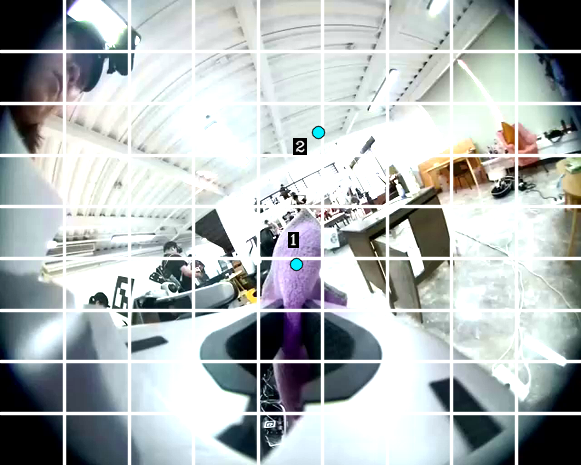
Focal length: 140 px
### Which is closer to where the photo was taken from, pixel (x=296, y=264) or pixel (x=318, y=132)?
Pixel (x=296, y=264).

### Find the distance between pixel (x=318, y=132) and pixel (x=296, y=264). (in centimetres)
408 cm.

